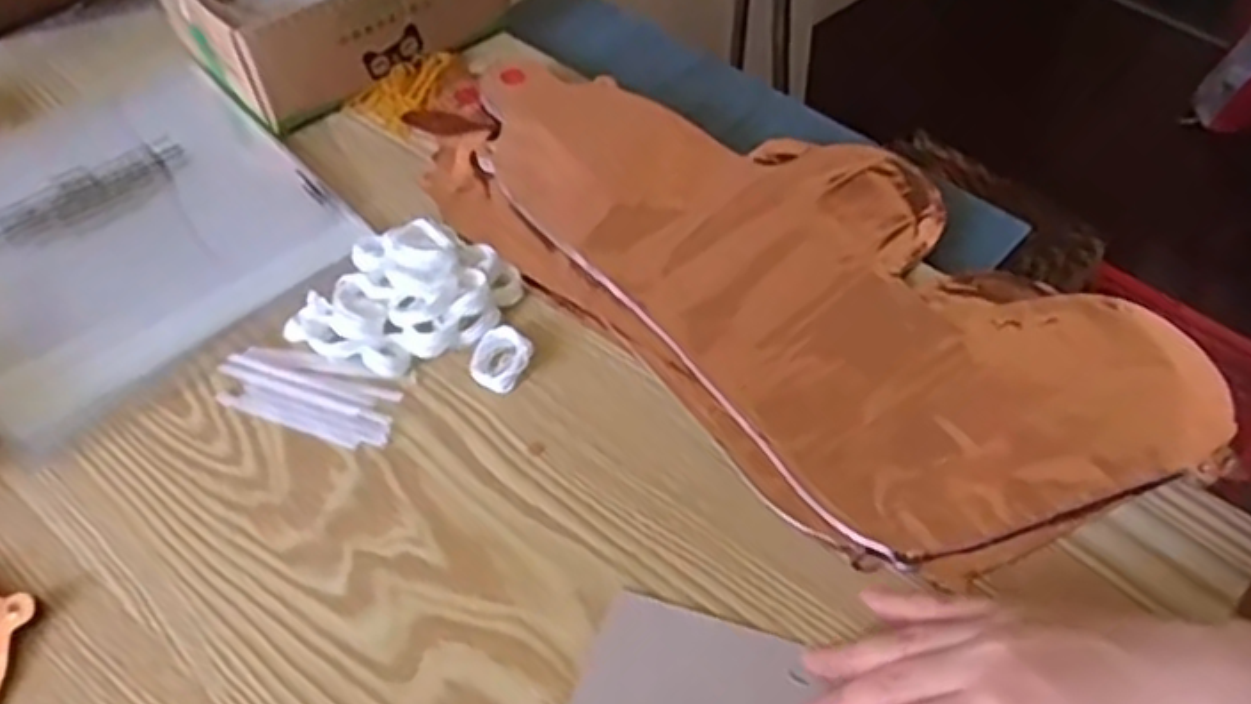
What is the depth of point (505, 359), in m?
0.52
